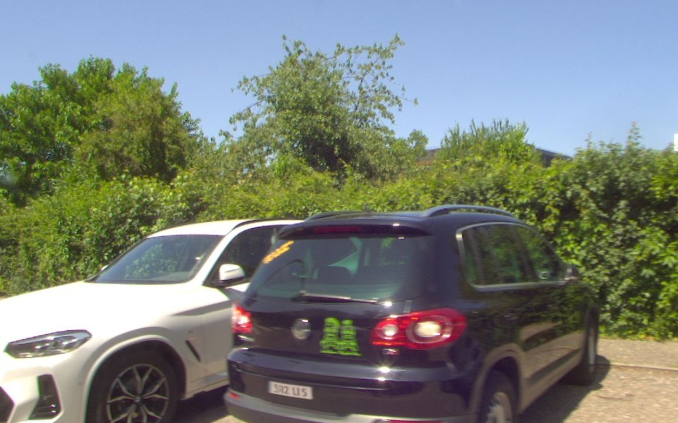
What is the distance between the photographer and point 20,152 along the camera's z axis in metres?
27.0

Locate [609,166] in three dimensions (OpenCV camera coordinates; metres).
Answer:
(3.45, -0.54, 7.37)

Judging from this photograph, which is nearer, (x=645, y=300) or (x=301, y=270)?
(x=301, y=270)

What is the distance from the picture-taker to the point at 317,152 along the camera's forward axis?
16.9m

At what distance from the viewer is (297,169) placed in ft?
48.8

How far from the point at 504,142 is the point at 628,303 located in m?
21.0

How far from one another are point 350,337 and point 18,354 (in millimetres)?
2494

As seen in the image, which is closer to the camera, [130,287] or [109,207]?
[130,287]

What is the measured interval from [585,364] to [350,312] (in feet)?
10.4

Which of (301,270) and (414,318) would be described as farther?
(301,270)

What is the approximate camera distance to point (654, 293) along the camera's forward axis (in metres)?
7.13

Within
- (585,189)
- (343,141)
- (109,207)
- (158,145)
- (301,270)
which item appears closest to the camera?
(301,270)

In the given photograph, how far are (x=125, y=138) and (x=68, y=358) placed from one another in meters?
15.0

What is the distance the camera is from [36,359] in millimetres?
3990

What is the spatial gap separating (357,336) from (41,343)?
2.35 meters

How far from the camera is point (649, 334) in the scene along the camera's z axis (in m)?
7.11

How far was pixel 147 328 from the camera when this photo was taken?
4496mm

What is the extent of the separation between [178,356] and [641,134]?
20.6ft

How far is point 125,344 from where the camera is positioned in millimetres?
4310

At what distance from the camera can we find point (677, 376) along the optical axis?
5.57 metres

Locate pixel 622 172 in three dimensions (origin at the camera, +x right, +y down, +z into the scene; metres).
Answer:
(3.55, -0.47, 7.23)

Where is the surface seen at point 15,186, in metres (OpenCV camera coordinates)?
(-14.56, -1.01, 27.63)

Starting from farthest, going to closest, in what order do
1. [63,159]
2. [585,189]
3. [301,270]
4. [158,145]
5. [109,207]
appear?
[63,159]
[158,145]
[109,207]
[585,189]
[301,270]
